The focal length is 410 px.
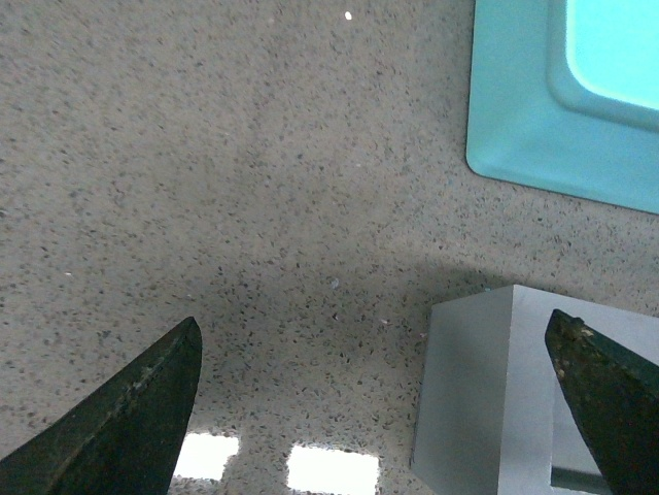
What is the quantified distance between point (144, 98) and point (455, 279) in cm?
21.0

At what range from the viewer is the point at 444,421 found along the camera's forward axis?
0.192m

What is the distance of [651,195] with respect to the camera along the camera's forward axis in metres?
0.242

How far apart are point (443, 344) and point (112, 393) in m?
0.171

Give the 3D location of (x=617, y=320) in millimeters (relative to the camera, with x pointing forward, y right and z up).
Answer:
(165, 117, -27)

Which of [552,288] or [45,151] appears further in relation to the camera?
[552,288]

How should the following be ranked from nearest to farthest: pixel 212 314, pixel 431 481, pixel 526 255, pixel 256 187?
pixel 431 481 → pixel 212 314 → pixel 256 187 → pixel 526 255

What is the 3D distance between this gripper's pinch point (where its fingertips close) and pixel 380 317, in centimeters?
13.0

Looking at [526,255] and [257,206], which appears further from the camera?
[526,255]

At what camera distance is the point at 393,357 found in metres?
0.226

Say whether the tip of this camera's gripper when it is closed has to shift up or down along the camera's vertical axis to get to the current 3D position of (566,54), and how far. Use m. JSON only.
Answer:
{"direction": "up", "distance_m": 0.098}

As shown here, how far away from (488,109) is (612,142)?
2.69 inches

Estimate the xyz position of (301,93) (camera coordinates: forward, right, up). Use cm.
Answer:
(25.4, -1.7, 9.9)

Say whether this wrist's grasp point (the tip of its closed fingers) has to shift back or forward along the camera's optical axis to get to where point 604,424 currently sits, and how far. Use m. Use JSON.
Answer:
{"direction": "back", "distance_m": 0.019}

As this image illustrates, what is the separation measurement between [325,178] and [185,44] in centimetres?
11.9

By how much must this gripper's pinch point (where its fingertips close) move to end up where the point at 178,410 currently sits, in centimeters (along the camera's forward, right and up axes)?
(-1.3, -4.3, -1.6)

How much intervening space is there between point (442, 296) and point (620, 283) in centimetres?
12.4

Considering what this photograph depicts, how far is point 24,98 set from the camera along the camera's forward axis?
0.734 feet

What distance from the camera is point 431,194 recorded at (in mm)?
253

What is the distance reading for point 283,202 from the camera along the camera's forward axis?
0.235 metres

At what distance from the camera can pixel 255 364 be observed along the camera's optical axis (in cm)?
21.2

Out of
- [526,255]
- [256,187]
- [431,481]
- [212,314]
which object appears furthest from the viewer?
[526,255]

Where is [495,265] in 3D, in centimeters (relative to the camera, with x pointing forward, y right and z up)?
(25.0, 10.2, -0.7)

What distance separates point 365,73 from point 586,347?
0.748 ft

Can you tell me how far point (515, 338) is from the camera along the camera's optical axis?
155 millimetres

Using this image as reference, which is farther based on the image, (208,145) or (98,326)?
(208,145)

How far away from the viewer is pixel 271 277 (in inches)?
8.80
